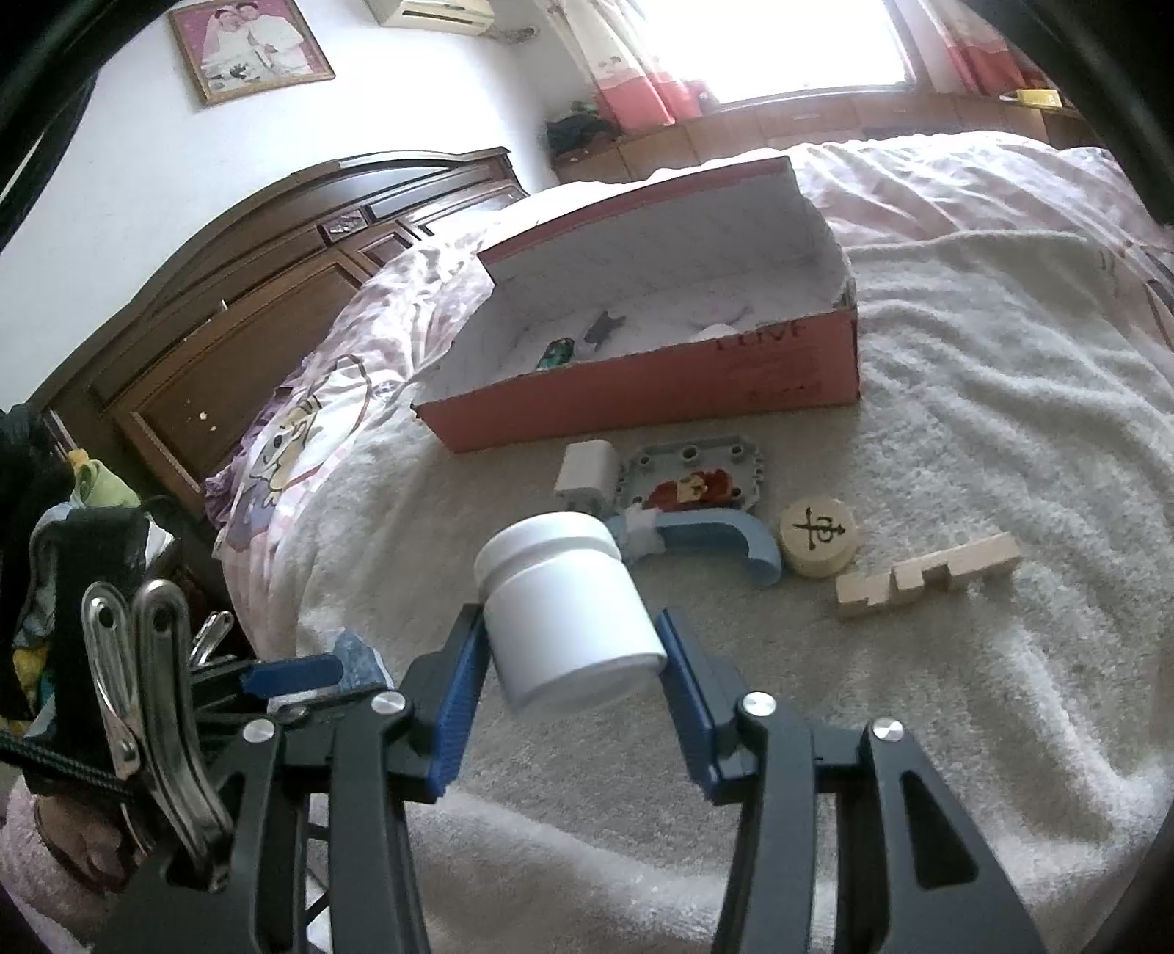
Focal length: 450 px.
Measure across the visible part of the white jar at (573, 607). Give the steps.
Physical span ≈ 3.7 cm
Edges: (491, 644), (633, 581)
Span in pixels = √((633 - 491)² + (644 - 581)²) = 155 px
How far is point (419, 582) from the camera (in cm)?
25.6
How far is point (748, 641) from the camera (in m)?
0.147
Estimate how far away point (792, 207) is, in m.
0.233
